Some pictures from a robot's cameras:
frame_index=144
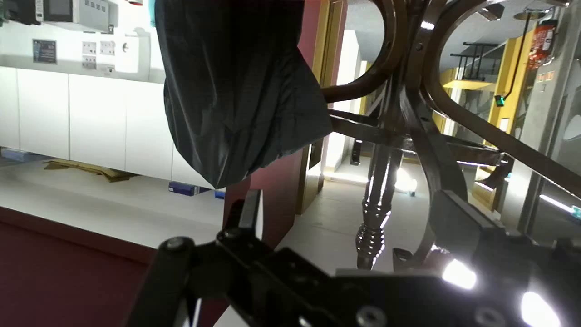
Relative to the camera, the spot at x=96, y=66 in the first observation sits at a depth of 2.84 m.
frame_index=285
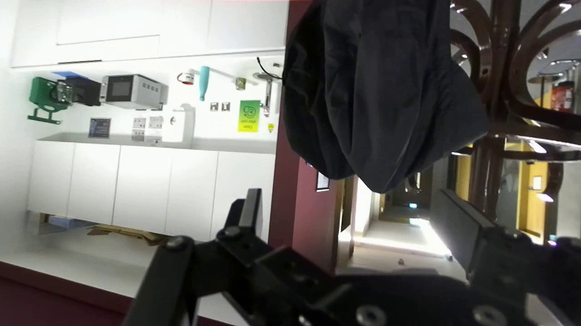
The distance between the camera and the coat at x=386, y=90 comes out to 0.30 m.
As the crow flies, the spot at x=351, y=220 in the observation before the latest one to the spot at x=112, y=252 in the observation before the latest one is 2.55 m.
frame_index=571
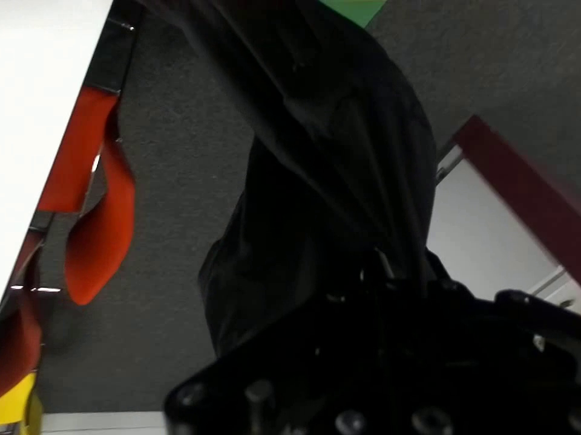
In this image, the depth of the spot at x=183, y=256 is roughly 2.17 m.
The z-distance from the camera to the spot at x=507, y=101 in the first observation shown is 4.90 m.
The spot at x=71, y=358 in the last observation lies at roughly 2.55 m from the camera.
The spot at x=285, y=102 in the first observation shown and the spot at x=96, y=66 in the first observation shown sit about 3.16 m from each other.
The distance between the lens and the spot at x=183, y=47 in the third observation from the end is 0.26 m.
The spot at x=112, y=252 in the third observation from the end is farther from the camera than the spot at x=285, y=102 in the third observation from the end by 1.97 m.
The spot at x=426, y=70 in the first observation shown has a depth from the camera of 0.39 m.
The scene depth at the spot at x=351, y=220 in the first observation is 3.77 m.
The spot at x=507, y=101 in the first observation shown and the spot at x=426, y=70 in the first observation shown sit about 5.67 m from each other.
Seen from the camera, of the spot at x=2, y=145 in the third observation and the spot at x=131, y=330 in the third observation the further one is the spot at x=131, y=330 in the third observation.
